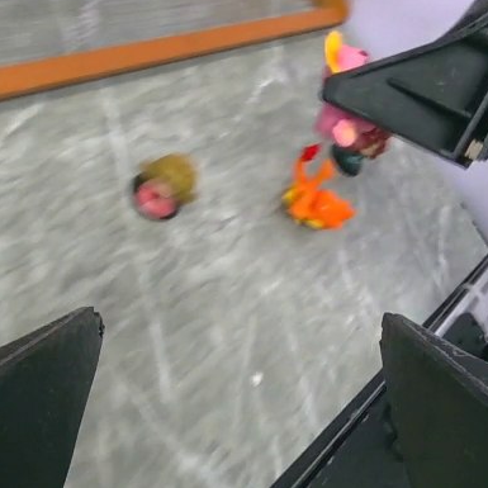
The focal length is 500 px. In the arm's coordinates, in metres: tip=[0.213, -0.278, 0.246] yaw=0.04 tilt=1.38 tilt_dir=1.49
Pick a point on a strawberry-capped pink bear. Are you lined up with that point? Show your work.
Strawberry-capped pink bear: at (355, 129)
Where the gripper would land if lowered vertically: (63, 419)
Gap right in the picture: about 0.094 m
Gap up in the picture: about 0.147 m
Picture right, in the arm's axes = (cos(yaw), sin(yaw)) = (cos(0.04), sin(0.04)) = (0.999, 0.040)
Picture up, in the arm's axes = (-sin(yaw), cos(yaw)) = (-0.040, 0.999)
Move = gap right * picture right + gap up * picture up = 0.094 * (0.999, 0.040) + 0.147 * (-0.040, 0.999) = (0.088, 0.151) m
Target = tip + move = (0.213, -0.278) + (0.088, 0.151) = (0.301, -0.127) m
Length of the move = sqrt(0.088^2 + 0.151^2) = 0.175 m
Lined up (within 0.02 m)? 0.175 >= 0.02, so no
